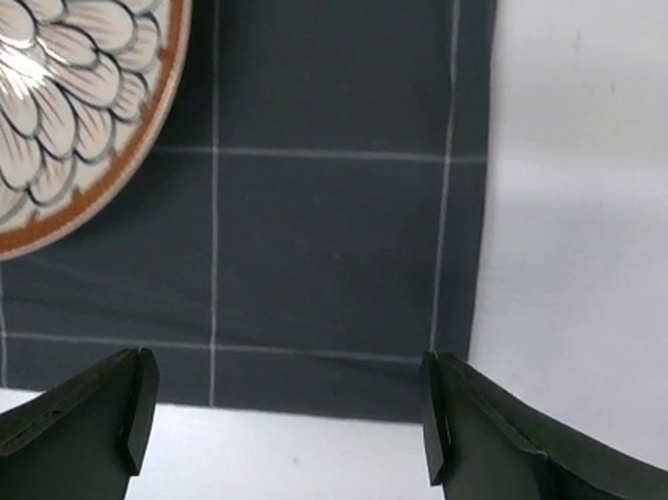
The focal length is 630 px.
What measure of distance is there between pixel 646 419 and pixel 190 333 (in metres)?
0.21

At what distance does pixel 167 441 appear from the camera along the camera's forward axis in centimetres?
29.3

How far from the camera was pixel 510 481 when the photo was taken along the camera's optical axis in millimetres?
89

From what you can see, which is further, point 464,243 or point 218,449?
point 218,449

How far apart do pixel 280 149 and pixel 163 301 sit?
84 mm

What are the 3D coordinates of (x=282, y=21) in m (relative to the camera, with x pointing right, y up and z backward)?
(-0.021, 0.089, -0.249)

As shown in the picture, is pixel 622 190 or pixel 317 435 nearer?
pixel 622 190

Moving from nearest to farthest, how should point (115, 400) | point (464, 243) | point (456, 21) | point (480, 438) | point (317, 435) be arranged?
1. point (480, 438)
2. point (115, 400)
3. point (456, 21)
4. point (464, 243)
5. point (317, 435)

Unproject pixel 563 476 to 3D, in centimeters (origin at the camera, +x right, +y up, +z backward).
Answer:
(2.8, -2.8, -7.6)

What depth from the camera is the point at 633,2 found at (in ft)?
0.81

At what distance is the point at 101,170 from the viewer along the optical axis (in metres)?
0.24

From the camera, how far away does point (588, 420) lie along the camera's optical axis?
28.3 cm

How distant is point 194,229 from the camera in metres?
0.27

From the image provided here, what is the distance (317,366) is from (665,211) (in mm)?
159

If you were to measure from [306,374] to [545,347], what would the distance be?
0.348ft

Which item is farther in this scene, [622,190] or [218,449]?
[218,449]

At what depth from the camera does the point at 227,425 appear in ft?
0.95

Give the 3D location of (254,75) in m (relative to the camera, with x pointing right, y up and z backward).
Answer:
(-0.032, 0.069, -0.254)

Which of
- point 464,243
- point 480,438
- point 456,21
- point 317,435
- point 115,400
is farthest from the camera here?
point 317,435

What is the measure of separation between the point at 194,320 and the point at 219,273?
2.5 cm

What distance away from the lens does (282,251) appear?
0.880ft

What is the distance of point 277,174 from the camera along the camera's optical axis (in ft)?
0.86

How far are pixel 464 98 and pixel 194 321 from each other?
147 millimetres
